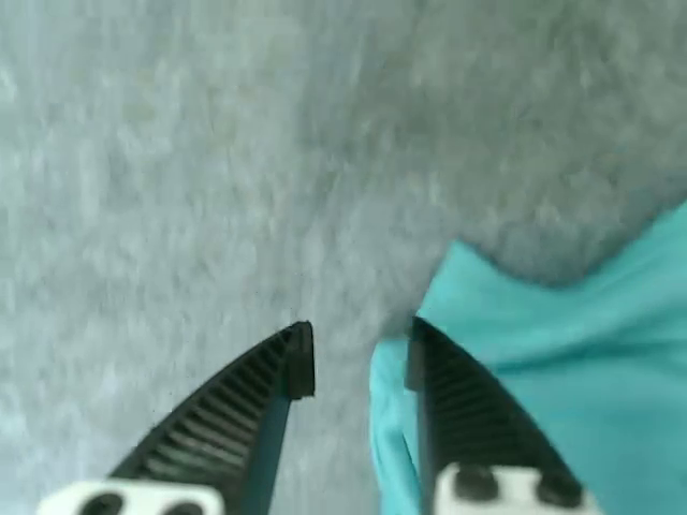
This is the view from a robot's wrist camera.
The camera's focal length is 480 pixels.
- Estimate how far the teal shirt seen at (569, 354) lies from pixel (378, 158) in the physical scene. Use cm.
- Close to 10 centimetres.
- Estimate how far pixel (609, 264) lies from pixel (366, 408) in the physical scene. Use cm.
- Close to 11 centimetres.
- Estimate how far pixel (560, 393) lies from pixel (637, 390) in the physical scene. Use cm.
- Close to 3 centimetres.
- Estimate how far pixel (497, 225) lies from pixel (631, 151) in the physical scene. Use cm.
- Close to 5 centimetres.
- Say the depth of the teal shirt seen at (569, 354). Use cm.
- Approximately 18 centimetres.
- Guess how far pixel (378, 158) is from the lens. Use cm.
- It's roughly 16 centimetres from the lens.
